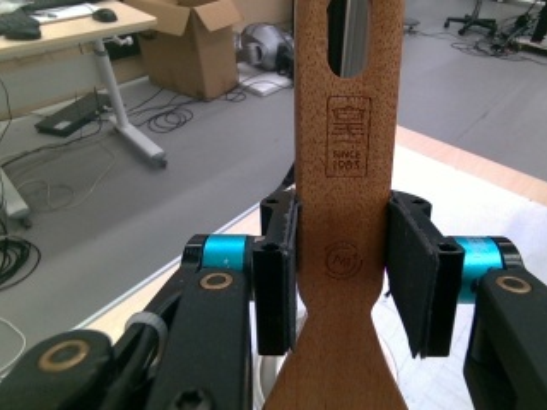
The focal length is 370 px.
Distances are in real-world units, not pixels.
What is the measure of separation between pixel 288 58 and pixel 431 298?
264.8cm

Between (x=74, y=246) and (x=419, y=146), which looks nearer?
(x=419, y=146)

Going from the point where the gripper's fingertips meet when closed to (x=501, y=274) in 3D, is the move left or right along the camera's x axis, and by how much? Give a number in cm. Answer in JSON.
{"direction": "right", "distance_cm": 2.5}

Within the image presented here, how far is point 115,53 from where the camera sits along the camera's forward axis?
2.460 m

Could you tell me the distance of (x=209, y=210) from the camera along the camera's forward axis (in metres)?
1.559

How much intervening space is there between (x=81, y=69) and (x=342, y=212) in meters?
1.980

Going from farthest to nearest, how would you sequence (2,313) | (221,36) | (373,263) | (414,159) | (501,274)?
(221,36) → (2,313) → (414,159) → (373,263) → (501,274)

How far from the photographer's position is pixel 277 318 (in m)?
0.075

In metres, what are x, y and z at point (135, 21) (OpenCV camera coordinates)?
(-0.496, -0.669, 1.391)

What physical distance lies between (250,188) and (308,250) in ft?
5.163

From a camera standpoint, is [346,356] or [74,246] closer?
[346,356]

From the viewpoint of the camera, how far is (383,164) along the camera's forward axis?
9.3 centimetres

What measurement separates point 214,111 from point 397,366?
2.051 m

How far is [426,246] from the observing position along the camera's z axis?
7.2cm

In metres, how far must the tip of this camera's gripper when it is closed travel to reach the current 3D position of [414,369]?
0.333

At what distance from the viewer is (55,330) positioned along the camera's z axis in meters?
1.168

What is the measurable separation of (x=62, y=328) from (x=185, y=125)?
4.139 feet

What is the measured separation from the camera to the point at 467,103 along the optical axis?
2290 millimetres

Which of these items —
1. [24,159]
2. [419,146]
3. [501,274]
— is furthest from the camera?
[24,159]

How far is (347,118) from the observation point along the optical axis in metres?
0.090

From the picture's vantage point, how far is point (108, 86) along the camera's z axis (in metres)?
1.813

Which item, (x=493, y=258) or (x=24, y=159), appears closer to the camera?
(x=493, y=258)

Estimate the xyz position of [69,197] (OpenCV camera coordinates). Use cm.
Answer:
(-86.5, -3.3, 165.7)

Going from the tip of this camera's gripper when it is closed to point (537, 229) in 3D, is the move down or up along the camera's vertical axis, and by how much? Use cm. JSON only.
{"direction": "down", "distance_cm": 3.0}

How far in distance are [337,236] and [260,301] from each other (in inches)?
1.22

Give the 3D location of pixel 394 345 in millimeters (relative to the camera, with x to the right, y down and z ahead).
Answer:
(132, 154, 394)

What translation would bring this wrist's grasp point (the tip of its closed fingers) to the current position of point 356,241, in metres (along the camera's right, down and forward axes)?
(0.002, 0.002, -0.015)
